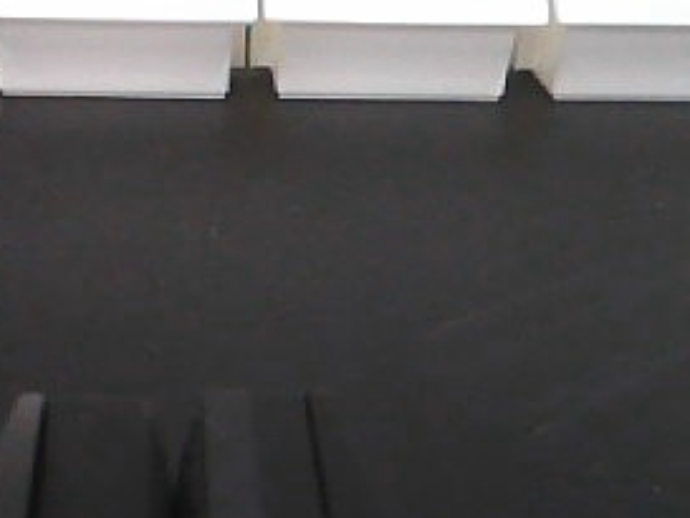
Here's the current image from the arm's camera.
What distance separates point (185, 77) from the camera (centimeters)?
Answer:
68.1 cm
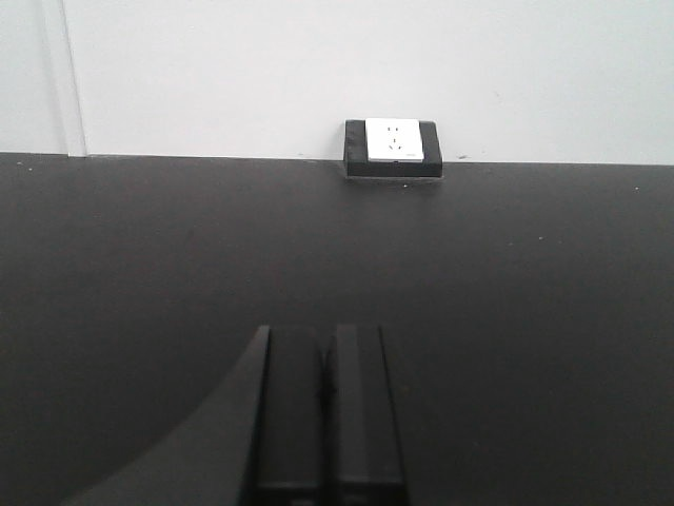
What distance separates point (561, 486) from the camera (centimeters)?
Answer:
29.8 cm
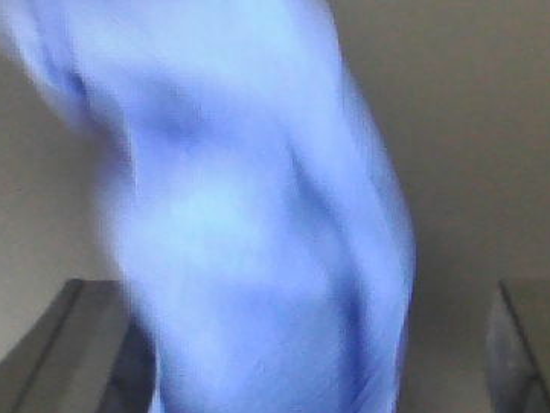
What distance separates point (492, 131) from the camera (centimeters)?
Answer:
20.8 cm
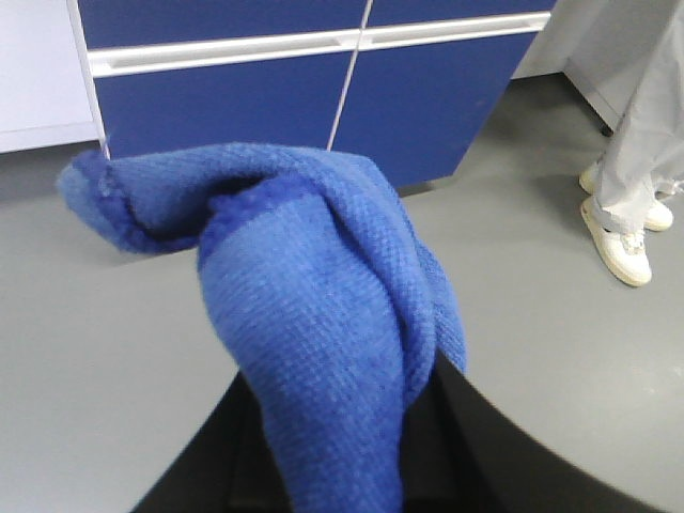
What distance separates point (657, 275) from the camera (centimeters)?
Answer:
149.6 cm
